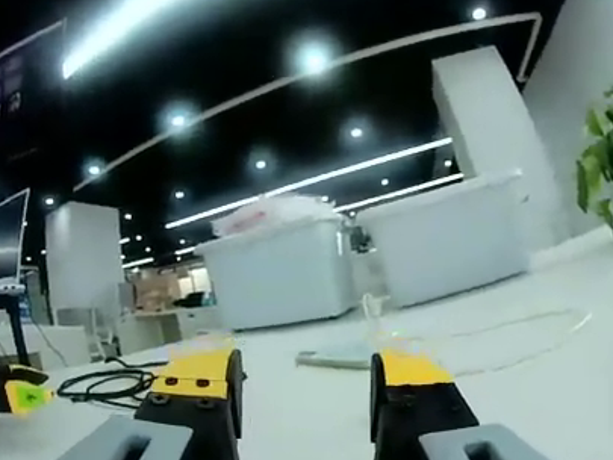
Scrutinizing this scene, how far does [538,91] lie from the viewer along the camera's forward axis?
9.904ft

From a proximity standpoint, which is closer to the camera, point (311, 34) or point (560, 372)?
point (560, 372)

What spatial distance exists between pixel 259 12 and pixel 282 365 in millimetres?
2669

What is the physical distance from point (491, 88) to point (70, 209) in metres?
5.863

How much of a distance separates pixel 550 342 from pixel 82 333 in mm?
2390

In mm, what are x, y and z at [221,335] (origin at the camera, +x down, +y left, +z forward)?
(318, 252, 900)

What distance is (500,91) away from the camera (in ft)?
7.819

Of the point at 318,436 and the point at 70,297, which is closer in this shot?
the point at 318,436

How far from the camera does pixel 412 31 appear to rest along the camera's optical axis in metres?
2.545

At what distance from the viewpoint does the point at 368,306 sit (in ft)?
1.595

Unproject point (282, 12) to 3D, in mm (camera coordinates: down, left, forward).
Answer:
(-1803, 217, 2226)

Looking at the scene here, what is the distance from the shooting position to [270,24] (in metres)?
2.343

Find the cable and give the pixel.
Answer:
(111, 380)

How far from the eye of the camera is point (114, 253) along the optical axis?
4.681 metres

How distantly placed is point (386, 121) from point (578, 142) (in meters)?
2.724

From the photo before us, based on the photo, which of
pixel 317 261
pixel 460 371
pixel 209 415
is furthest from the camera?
pixel 317 261

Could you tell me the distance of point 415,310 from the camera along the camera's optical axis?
0.627 m

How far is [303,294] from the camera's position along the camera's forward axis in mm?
820
